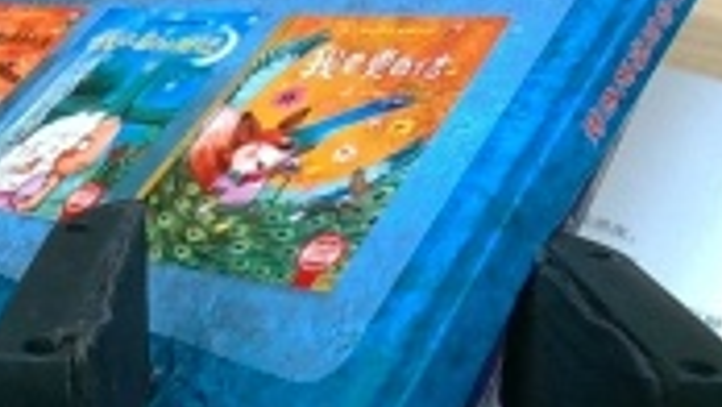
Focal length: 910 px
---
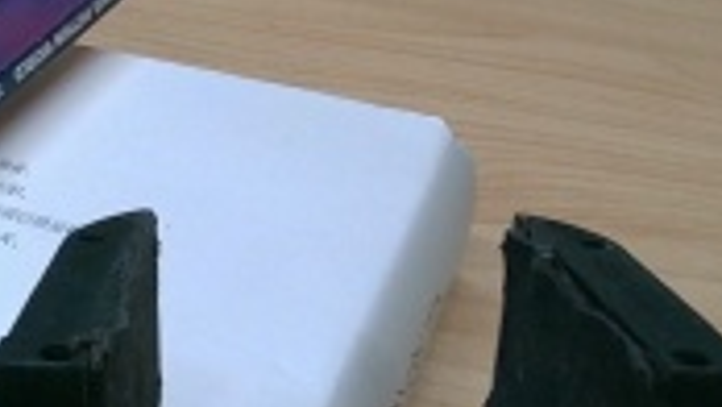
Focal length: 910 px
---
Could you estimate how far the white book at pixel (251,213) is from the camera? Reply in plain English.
Looks like 16.4 centimeters.
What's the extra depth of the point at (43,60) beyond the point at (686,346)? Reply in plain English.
Around 10.4 centimeters deeper.
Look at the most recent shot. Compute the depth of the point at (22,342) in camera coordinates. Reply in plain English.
The point at (22,342) sits about 7.1 centimeters away.
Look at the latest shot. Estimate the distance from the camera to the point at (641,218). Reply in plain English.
The depth is 23.8 centimeters.
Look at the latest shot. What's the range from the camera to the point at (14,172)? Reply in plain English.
I'd estimate 16.7 centimeters.
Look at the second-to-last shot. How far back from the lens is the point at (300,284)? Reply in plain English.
9.7 centimeters, roughly.
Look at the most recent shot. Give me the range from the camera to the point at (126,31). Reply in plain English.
I'd say 29.9 centimeters.
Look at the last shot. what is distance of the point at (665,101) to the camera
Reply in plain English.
Maybe 28.6 centimeters.
